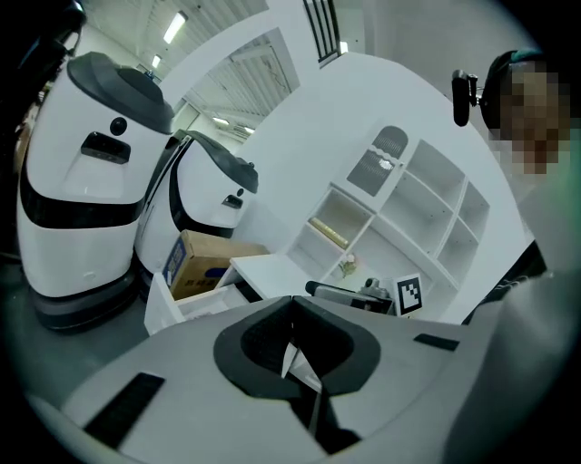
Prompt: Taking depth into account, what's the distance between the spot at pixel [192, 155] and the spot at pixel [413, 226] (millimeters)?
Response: Looks like 1442 millimeters.

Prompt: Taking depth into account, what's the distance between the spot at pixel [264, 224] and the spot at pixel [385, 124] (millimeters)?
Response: Looks like 1167 millimeters.

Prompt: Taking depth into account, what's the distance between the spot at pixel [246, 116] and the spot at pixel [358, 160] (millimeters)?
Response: Looks like 4116 millimeters.

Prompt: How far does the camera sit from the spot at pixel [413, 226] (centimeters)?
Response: Estimated at 79.6 centimeters.

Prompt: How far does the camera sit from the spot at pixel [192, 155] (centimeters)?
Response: 55.3 centimeters from the camera.

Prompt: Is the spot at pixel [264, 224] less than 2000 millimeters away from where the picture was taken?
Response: Yes

